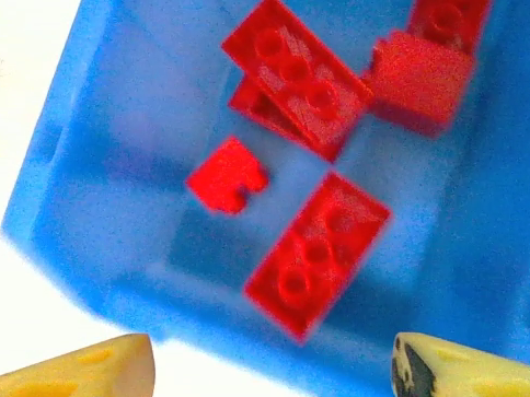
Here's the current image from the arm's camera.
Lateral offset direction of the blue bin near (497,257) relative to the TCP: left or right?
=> right
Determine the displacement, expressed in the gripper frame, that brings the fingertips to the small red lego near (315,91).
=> 19 mm to the right; 31 mm up; 113 mm forward
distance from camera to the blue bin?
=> 127 mm
